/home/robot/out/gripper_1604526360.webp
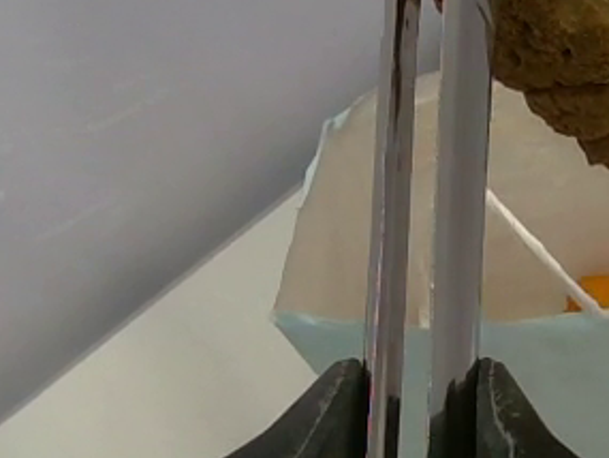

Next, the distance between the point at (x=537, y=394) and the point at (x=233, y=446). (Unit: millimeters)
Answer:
352 mm.
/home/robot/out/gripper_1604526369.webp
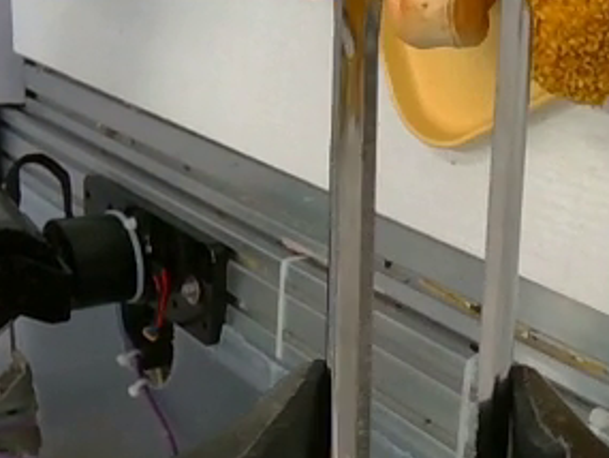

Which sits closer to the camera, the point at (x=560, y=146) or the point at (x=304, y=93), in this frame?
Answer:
The point at (x=560, y=146).
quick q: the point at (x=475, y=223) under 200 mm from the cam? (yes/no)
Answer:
No.
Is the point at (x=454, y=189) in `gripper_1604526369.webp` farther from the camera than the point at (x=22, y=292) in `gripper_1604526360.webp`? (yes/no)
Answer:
No.
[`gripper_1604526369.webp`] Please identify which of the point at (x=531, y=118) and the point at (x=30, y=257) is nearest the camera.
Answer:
The point at (x=531, y=118).
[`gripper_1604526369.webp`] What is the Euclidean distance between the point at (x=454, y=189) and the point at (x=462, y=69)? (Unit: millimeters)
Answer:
52 mm.
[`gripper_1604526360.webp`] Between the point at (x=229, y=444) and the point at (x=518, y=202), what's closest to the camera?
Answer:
The point at (x=518, y=202).
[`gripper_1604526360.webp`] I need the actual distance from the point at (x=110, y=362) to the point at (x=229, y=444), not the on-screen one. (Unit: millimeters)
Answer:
145 mm.
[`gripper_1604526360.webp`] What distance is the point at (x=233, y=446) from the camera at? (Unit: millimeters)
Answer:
624 mm.
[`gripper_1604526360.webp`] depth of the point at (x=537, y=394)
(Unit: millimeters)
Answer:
316 mm.
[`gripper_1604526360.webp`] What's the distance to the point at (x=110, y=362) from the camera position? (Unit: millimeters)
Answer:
717 mm.
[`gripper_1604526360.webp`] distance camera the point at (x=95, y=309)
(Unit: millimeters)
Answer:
757 mm.
